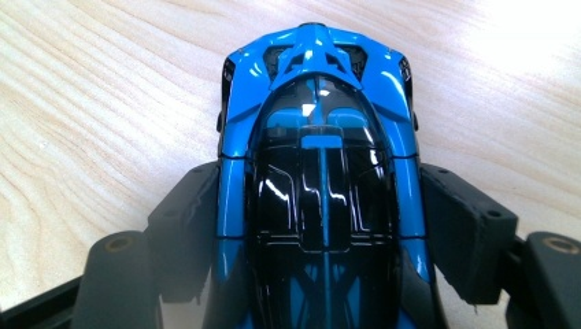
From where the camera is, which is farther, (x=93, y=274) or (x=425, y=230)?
(x=425, y=230)

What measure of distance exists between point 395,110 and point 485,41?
0.095m

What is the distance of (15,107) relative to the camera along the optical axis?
13.0cm

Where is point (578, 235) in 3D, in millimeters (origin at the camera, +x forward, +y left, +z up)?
(109, -107, -26)

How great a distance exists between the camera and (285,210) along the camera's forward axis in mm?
76

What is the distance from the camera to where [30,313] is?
0.177ft

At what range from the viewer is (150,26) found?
146mm

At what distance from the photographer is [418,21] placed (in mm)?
146

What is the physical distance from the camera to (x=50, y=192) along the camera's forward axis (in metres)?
0.116

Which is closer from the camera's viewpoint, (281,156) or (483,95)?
(281,156)

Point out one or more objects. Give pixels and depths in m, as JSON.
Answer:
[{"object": "car", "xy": [315, 76], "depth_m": 0.089}]

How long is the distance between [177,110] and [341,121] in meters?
0.080

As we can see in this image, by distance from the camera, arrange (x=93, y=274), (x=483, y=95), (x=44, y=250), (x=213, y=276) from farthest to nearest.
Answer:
(x=483, y=95) → (x=44, y=250) → (x=213, y=276) → (x=93, y=274)

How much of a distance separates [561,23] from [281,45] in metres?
0.146

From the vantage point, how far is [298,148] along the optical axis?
0.079 metres

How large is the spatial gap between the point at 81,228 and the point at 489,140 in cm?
16.6

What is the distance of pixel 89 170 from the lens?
0.392 ft

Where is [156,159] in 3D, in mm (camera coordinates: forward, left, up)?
(121, 54, 2)
